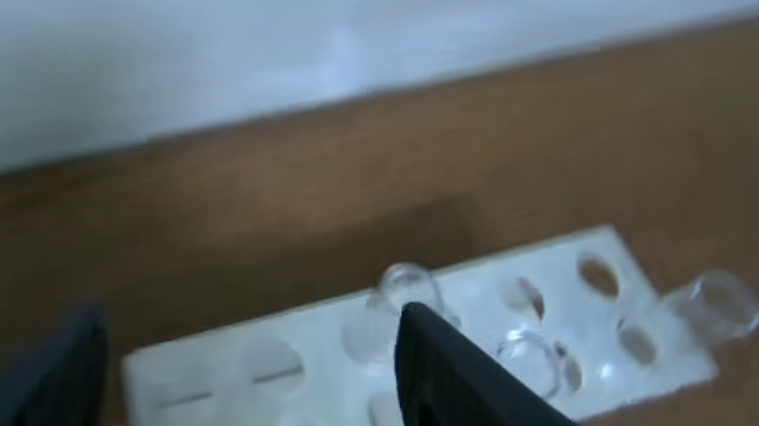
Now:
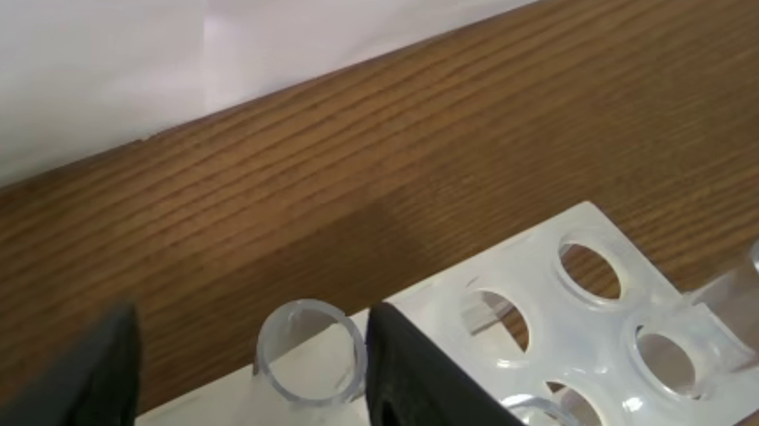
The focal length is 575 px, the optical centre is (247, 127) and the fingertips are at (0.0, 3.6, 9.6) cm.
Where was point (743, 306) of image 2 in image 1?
[689, 312]
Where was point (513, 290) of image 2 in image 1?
[540, 281]
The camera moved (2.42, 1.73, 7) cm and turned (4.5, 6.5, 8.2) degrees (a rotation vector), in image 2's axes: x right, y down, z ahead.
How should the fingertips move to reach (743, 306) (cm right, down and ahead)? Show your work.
In image 1: (689, 312)
Lens distortion: small
Without the rotation = (689, 312) rotated by (-4.5, -6.5, -8.2) degrees = (625, 289)
Parallax in x = 625 - 743 = -118 px
Pixels from centre = 625 - 247 = 378 px
Depth = (focal length × move right - pixels from centre × move ahead) / parallax = (575 × 2.42 - 378 × 7) / (-118) = (1391.5 - 2646) / (-118) = -1254.5 / (-118) = 10.6 cm
Right of the camera ≈ 9.3 cm
Down from the camera ≈ 3.4 cm
From the fingertips = (right, down, depth) - fingertips = (9.3, 3.4, 10.6) - (0.0, 3.6, 9.6) = (9.3, -0.2, 1.0) cm
Between the fingers? no
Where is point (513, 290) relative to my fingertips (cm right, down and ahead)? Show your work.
In image 1: (540, 281)
Lens distortion: small, but the shift is too small to rely on once the turn is undone
Depth ≈ 13.2 cm
Right of the camera = (x - centre x) × depth / focal length = (513 - 247) × 13.2 / 575 = 6.1 cm
Down from the camera = (y - centre y) × depth / focal length = (290 - 127) × 13.2 / 575 = 3.7 cm
From the fingertips = (right, down, depth) - fingertips = (6.1, 3.7, 13.2) - (0.0, 3.6, 9.6) = (6.1, 0.1, 3.6) cm
Between the fingers? no
